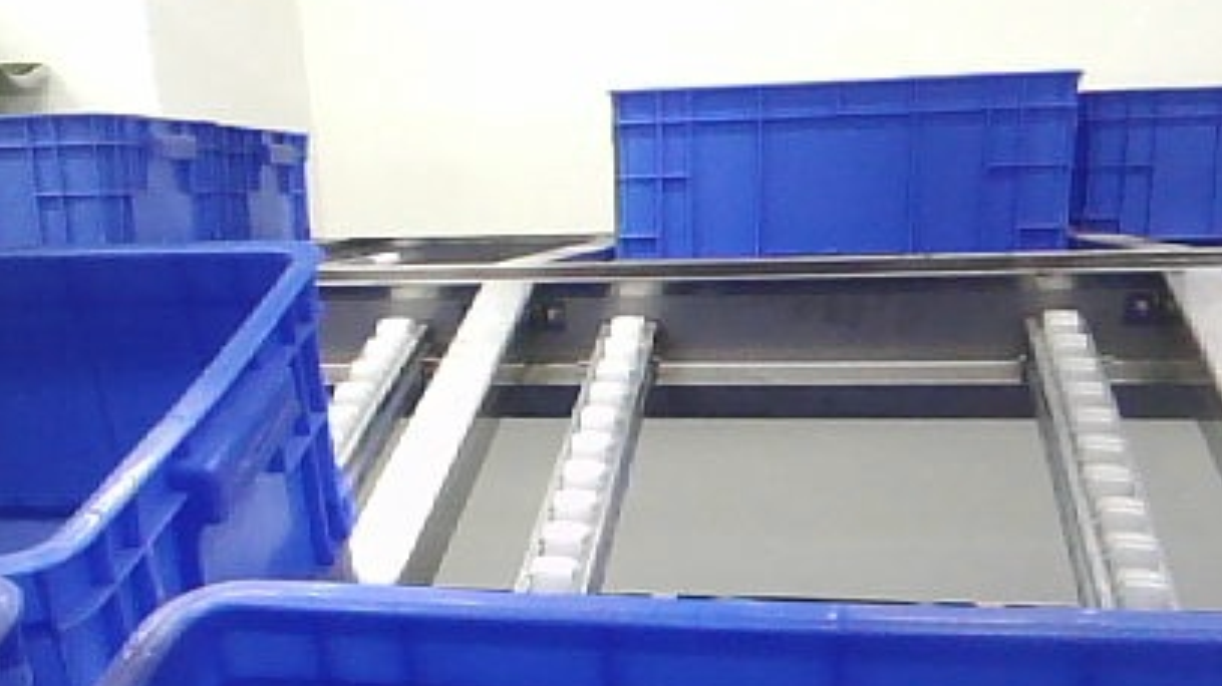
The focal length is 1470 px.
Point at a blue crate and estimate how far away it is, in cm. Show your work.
Location: (907, 163)
Edges: (618, 176), (1072, 159)
Size in pixels = sqrt((1072 - 618)^2 + (176 - 159)^2) = 454 px
Real size: about 39.3 cm
Depth = focal length * real size / size in pixels = 1470 * 39.3 / 454 = 127.2 cm
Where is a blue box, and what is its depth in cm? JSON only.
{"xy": [91, 425], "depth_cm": 81.6}
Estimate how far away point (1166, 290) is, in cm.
96.3
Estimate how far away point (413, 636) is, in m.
0.46
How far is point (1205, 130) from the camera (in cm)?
149.9
